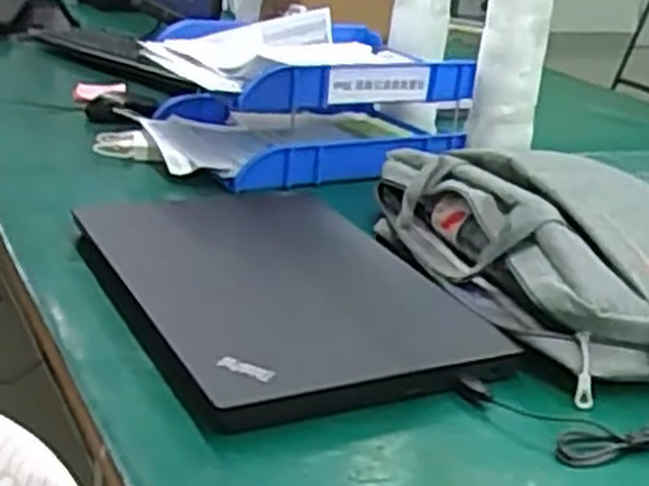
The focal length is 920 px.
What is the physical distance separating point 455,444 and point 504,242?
227mm

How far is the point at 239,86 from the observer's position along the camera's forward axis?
1.02 meters

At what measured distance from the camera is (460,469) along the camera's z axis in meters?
0.60

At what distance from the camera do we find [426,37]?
1.33 meters

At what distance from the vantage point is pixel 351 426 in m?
0.63

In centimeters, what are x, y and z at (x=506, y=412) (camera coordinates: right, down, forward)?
(13.2, 12.3, 66.8)

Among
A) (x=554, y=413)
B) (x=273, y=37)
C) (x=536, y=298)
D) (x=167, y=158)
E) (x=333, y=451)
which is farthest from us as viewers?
(x=273, y=37)

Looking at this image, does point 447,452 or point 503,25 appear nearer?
point 447,452

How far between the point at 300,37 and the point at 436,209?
1.491 ft

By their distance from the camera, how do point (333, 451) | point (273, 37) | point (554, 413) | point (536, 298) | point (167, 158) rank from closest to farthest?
point (333, 451)
point (554, 413)
point (536, 298)
point (167, 158)
point (273, 37)

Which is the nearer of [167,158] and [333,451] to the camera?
[333,451]

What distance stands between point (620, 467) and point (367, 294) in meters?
0.26

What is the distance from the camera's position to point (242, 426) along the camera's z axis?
1.974 feet

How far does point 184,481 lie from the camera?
559mm

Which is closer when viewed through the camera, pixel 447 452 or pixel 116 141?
pixel 447 452

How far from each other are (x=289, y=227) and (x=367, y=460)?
1.125ft

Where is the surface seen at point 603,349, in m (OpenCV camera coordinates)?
(0.216, 0.082, 0.708)

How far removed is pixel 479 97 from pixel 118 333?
636 millimetres

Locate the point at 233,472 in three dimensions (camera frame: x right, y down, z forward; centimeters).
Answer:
(-5.6, 14.0, 57.1)

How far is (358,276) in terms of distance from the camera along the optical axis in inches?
32.28

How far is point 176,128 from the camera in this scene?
1.12 metres

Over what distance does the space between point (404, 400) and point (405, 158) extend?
0.38 metres

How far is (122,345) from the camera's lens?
2.303ft
